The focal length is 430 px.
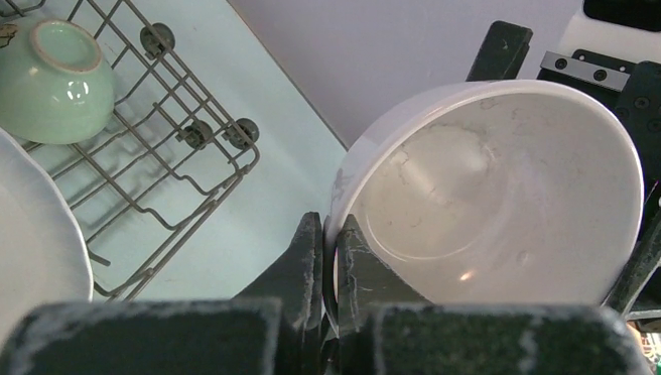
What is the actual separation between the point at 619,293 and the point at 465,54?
59.0cm

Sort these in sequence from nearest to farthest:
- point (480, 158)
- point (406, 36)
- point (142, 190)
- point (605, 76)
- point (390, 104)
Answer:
point (480, 158), point (605, 76), point (142, 190), point (406, 36), point (390, 104)

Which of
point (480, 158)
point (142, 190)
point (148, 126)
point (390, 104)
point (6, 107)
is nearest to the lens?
point (480, 158)

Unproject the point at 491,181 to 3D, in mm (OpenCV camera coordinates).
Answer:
(64, -2, 170)

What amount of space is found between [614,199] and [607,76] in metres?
0.095

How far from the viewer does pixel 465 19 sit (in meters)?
0.644

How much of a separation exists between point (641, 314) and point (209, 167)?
0.430 meters

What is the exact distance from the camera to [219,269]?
462mm

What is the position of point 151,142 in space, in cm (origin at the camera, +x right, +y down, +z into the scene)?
(-18.9, -4.8, 45.8)

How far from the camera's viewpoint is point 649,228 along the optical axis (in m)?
0.159

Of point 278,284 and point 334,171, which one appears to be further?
point 334,171

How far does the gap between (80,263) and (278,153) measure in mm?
402

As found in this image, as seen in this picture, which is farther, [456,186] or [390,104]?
[390,104]

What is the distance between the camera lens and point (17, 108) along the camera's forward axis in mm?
343

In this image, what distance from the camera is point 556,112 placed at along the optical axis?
0.139m

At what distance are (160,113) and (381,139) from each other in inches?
15.06

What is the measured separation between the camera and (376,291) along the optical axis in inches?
3.20

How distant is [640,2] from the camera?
0.202 meters

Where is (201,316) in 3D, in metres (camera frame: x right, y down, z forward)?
(-0.010, 0.010, 0.034)

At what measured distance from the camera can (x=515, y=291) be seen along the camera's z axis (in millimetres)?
170

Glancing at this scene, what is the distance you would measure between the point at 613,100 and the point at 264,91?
0.499m

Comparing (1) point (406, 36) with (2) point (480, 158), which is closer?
(2) point (480, 158)

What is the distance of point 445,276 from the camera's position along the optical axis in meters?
0.178
